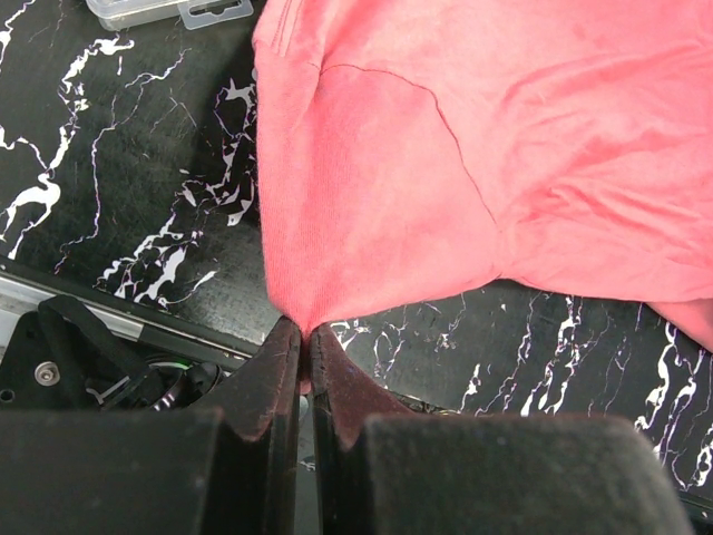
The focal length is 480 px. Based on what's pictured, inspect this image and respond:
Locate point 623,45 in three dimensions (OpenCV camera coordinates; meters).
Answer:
(0.232, -0.194, 0.441)

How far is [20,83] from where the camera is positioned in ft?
0.87

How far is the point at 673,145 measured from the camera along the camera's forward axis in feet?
1.56

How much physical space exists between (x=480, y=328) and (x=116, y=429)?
39.9cm

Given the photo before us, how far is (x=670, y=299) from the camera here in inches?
18.28

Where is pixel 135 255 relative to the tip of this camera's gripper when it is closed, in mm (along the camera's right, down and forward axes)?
(-126, -27, 150)

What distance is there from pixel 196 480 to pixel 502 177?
37.8cm

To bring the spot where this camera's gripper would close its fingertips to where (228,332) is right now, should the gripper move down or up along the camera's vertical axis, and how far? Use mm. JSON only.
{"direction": "down", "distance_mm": 26}

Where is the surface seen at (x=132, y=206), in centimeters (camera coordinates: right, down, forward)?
(-14.3, -3.9, 29.5)

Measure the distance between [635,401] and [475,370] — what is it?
196 mm

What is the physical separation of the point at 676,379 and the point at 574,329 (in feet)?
0.50

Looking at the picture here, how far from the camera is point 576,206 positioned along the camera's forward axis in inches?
16.59

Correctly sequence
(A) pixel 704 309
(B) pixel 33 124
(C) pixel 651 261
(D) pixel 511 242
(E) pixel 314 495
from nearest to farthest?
(B) pixel 33 124 → (E) pixel 314 495 → (D) pixel 511 242 → (C) pixel 651 261 → (A) pixel 704 309

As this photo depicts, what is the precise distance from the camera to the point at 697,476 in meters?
0.54

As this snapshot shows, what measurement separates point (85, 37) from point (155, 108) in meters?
0.06

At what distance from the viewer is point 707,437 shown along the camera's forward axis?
0.54 metres

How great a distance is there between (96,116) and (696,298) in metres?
0.53

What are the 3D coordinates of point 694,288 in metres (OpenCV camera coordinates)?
(0.314, 0.019, 0.474)

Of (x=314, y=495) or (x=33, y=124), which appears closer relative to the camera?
(x=33, y=124)

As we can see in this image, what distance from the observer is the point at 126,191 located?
29.3cm

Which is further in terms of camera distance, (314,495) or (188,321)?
(314,495)

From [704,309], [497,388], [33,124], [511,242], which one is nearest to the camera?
[33,124]

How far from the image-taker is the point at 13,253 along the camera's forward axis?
270 mm

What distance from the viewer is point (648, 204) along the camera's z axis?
452mm

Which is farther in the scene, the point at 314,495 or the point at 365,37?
the point at 314,495

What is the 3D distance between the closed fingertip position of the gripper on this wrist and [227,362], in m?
0.20

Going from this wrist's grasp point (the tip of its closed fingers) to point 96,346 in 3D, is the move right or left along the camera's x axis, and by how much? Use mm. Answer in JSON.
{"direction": "left", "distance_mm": 150}
